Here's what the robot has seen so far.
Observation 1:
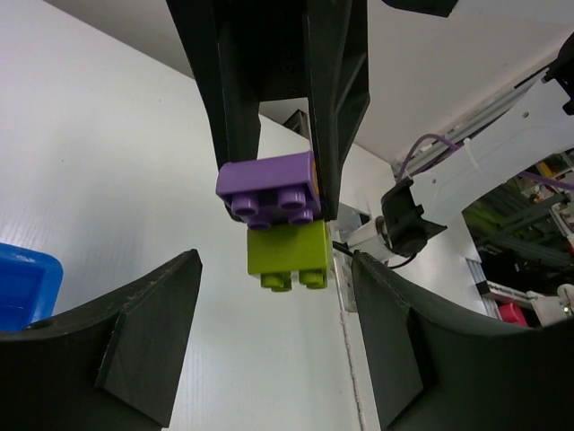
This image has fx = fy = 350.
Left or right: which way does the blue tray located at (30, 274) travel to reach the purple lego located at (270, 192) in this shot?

right

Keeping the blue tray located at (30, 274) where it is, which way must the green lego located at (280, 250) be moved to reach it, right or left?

left

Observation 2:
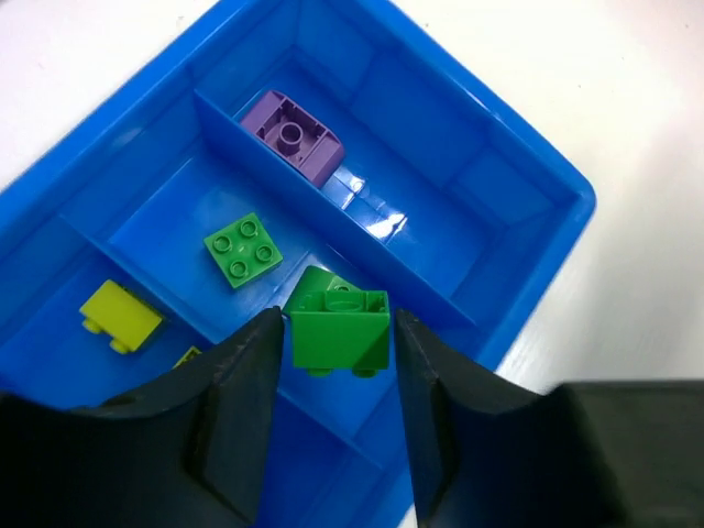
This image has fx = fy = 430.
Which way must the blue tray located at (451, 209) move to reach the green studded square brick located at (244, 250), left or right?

left

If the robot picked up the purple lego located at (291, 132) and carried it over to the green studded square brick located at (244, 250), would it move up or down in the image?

down

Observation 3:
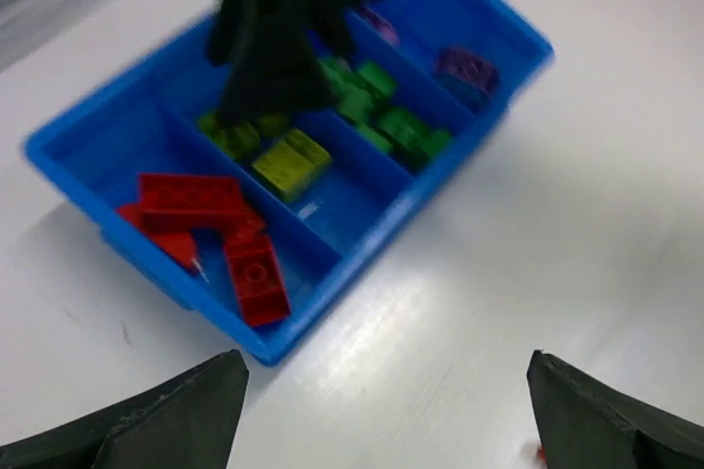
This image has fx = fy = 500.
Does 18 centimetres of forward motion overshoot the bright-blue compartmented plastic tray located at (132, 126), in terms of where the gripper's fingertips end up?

no

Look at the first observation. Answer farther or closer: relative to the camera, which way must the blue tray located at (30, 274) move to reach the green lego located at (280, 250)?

closer

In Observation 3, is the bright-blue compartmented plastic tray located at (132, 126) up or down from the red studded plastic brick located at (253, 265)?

up

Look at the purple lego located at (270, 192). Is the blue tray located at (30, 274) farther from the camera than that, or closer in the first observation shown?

farther

